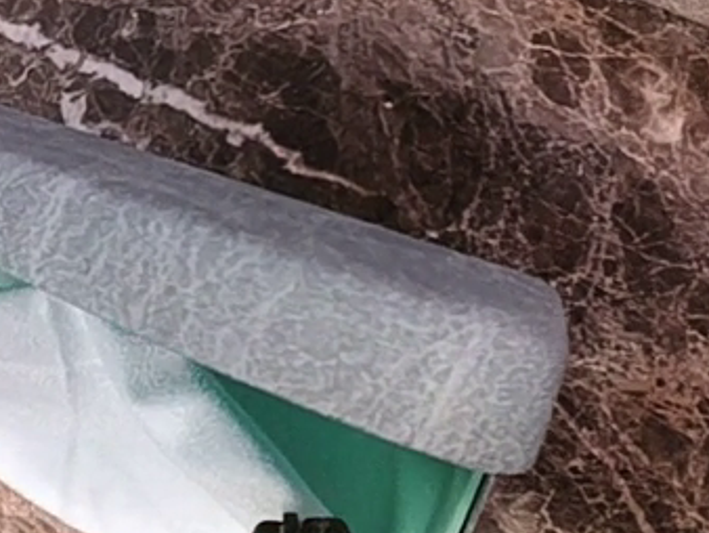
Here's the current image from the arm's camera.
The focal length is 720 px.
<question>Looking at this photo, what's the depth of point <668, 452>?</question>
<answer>14.7 centimeters.</answer>
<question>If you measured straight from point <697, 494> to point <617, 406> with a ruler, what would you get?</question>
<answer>2.9 centimeters.</answer>
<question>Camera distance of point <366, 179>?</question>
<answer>16.8 centimeters.</answer>
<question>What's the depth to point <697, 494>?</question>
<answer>14.5 centimeters.</answer>
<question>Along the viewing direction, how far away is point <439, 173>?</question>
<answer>16.5 centimeters.</answer>
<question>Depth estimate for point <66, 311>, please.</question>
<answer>11.8 centimeters.</answer>
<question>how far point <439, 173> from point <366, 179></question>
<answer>1.7 centimeters.</answer>
